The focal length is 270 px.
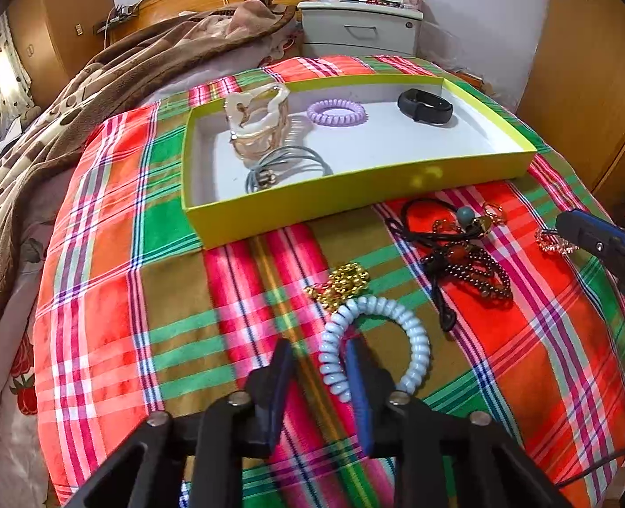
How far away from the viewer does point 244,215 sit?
14.1cm

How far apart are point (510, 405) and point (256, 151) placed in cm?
21.9

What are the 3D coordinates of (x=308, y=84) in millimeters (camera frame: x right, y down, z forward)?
(-4, -164, 227)

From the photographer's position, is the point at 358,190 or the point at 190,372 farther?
the point at 358,190

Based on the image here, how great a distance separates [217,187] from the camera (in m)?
0.183

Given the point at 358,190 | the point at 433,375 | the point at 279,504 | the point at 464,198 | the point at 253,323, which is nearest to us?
the point at 279,504

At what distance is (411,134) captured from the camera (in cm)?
21.6

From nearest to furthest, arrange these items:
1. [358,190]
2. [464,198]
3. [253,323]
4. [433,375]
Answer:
[433,375]
[253,323]
[358,190]
[464,198]

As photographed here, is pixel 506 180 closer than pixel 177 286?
No

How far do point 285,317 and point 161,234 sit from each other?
4.16 inches

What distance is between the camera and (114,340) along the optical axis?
0.122 m

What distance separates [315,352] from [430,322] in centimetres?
6.0

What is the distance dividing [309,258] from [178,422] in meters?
0.107

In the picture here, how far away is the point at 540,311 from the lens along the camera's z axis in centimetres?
12.3

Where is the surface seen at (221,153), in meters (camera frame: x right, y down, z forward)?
(-0.075, -0.085, 0.208)

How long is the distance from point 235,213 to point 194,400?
9.7 cm

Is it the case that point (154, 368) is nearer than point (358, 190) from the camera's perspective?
Yes

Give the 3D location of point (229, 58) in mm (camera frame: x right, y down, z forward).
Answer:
(-199, -473, 511)

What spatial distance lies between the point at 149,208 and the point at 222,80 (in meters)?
0.252

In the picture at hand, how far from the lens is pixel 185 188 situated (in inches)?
5.59

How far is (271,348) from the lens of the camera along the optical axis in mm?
124

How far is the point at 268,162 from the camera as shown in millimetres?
173

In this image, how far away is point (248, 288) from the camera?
0.142 meters
